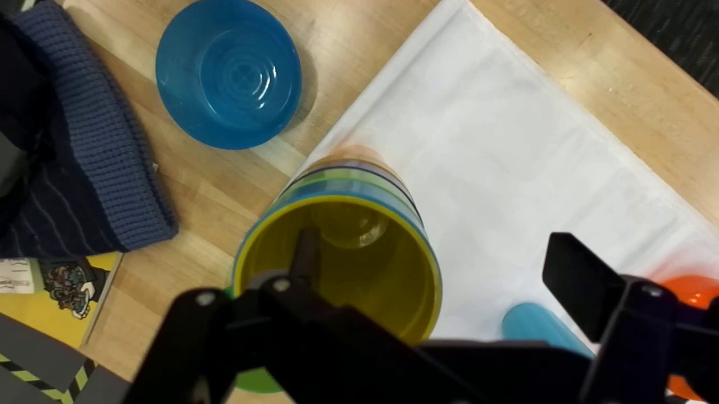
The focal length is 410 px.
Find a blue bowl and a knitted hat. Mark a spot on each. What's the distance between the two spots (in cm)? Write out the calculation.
Blue bowl: pixel (228, 73), depth ≈ 38.1 cm
Knitted hat: pixel (112, 139), depth ≈ 37.0 cm
Gap across the image ≈ 11.9 cm
Depth gap = 38.1 - 37.0 = 1.1 cm
Distance = sqrt(gap across the image^2 + depth gap^2) = sqrt(11.9^2 + 1.1^2) = 12.0 cm
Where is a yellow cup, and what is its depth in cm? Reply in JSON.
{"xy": [365, 286], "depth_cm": 26.0}
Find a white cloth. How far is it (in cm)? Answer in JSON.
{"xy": [494, 146], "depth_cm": 38.7}
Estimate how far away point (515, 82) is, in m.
0.37
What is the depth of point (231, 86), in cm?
38.4
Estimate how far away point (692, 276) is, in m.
0.41
